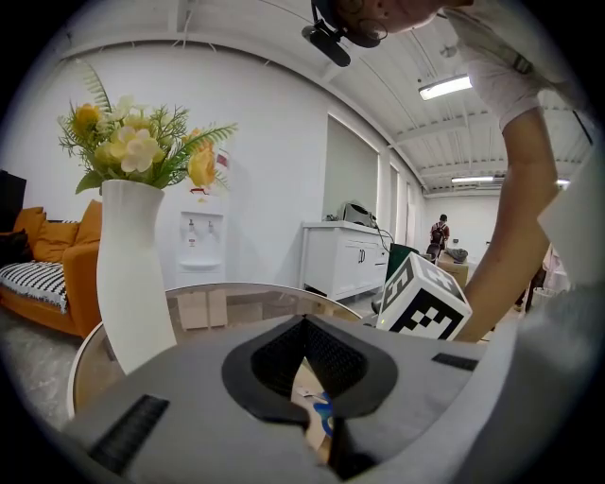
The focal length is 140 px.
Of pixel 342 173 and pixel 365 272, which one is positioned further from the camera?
pixel 342 173

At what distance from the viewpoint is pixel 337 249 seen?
110.7cm

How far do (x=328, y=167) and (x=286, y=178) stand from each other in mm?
706

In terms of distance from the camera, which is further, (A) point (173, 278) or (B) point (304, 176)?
(B) point (304, 176)

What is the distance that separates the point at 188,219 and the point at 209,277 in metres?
0.364

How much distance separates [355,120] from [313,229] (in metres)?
2.223

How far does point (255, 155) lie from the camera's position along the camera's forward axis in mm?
1156

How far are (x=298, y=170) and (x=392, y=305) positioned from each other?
153.6cm

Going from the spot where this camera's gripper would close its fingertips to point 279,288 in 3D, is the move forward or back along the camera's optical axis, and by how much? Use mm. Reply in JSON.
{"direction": "forward", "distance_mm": 417}

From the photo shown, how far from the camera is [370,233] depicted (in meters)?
1.332

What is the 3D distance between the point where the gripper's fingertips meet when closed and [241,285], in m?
0.467

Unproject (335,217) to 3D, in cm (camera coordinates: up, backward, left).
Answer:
(22.7, -132.3, -30.2)

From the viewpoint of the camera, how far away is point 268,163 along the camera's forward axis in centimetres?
123.2

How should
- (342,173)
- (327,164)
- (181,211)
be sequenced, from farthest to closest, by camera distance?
1. (342,173)
2. (327,164)
3. (181,211)

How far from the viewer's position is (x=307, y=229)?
1.415 metres

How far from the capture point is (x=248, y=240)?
3.888ft

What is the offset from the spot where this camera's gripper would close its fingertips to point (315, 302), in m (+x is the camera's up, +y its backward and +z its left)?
(-0.156, -0.363, -0.034)

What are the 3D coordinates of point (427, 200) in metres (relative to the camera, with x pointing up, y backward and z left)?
(1.449, -4.000, -4.393)

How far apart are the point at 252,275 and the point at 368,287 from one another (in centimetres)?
118.2

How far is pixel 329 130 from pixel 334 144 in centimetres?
21.1

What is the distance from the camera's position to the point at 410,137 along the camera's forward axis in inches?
79.16

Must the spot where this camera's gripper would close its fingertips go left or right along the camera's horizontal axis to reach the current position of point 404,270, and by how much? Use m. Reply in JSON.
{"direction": "right", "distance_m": 0.098}

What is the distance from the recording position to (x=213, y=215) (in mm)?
763

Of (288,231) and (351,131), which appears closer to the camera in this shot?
(288,231)

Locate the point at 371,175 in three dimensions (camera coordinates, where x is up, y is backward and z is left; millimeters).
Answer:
(1211, -2318, -1231)

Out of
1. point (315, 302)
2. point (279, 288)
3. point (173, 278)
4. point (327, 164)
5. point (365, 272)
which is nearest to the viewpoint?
point (315, 302)

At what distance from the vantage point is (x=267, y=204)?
1263mm
